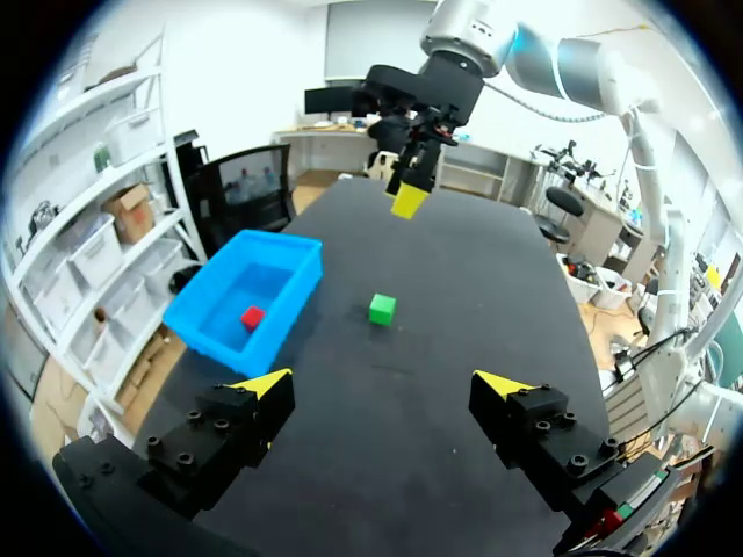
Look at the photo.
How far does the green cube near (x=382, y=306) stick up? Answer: 1.2in
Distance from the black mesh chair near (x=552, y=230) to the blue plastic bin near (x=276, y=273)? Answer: 60.4in
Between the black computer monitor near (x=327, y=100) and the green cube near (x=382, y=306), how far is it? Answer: 125.4in
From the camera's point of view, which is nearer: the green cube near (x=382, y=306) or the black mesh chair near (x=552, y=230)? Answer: The green cube
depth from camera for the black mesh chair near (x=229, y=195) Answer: 36.4in
